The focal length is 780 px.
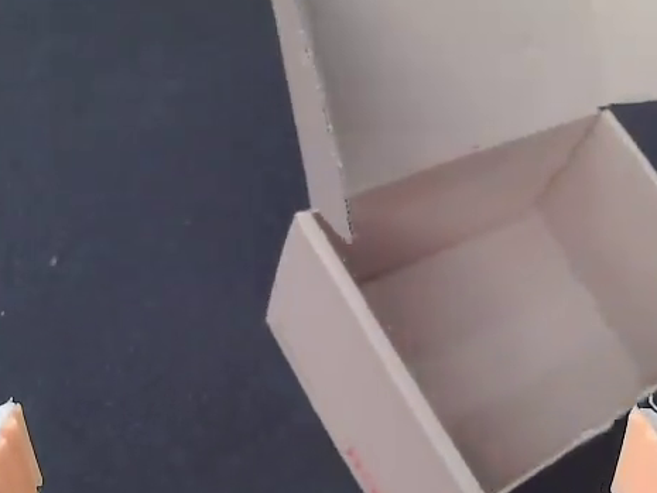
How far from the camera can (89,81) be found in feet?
1.37

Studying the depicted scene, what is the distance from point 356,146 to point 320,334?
75mm

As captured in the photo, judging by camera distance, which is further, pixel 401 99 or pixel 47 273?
pixel 47 273

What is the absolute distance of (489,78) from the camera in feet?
1.03

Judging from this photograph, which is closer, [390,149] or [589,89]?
[390,149]

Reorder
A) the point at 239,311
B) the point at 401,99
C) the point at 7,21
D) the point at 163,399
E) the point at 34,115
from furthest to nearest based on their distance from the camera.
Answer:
the point at 7,21
the point at 34,115
the point at 239,311
the point at 163,399
the point at 401,99

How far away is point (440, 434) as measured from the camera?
25.5 cm

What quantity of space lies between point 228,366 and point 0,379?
0.350 ft

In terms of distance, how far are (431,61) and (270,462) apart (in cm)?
18.2

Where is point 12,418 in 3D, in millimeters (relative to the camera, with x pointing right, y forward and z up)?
(-53, 118, -28)

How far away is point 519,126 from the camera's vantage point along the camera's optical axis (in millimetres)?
328

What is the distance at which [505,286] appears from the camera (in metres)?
0.40

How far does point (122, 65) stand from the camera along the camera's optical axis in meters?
0.43

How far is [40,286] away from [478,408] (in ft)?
0.71

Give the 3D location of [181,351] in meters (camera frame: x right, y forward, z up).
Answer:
(-0.067, 0.347, -0.047)

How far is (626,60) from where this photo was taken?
0.33m

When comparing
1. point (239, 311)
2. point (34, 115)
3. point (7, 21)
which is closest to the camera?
point (239, 311)

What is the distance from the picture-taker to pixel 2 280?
13.59 inches

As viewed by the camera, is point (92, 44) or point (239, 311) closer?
point (239, 311)

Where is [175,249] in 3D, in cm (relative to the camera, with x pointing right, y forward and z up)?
(-7.4, 37.4, -0.1)

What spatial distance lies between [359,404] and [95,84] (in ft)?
0.80

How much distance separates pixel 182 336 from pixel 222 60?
17.9 cm

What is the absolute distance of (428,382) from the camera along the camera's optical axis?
0.36 meters
